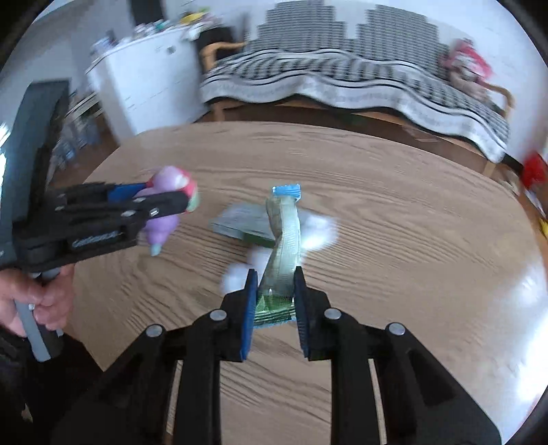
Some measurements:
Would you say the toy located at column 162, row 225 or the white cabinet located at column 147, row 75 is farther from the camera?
The white cabinet
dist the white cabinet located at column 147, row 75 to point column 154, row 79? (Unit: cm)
7.1 cm
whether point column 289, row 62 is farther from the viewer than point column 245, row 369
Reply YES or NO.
YES
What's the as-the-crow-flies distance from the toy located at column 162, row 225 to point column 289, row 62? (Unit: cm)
103.2 cm
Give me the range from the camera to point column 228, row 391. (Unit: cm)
14.3 cm
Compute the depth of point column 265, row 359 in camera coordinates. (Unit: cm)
16.1 cm
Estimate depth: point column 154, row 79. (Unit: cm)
103.6 cm
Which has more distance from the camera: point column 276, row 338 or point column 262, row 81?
Point column 262, row 81
